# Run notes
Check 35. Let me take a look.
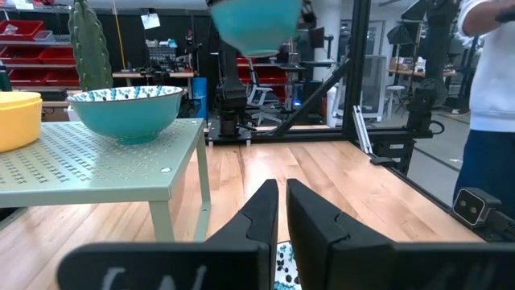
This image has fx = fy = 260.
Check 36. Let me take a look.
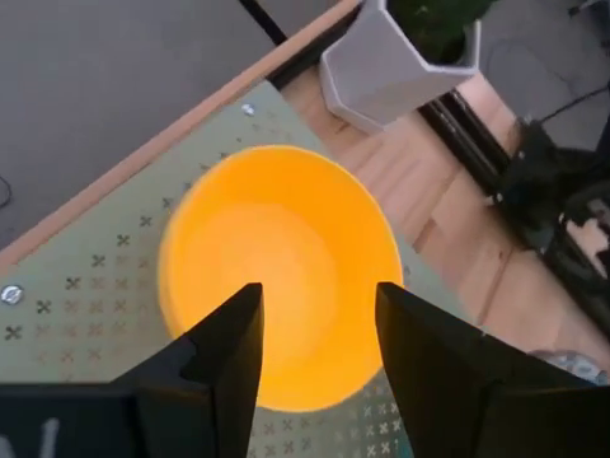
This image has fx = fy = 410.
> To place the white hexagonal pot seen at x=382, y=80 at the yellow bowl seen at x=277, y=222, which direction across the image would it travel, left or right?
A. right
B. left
B
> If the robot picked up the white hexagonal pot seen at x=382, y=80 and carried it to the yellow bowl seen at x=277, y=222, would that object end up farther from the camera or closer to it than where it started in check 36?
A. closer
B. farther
A
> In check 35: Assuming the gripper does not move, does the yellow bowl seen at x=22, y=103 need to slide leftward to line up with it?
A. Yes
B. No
B
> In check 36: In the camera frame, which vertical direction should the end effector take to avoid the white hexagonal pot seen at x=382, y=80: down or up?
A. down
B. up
A
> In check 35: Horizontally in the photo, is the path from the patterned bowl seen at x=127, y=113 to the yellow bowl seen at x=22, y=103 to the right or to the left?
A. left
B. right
A
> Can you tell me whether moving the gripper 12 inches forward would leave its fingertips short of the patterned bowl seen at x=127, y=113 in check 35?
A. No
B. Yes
A
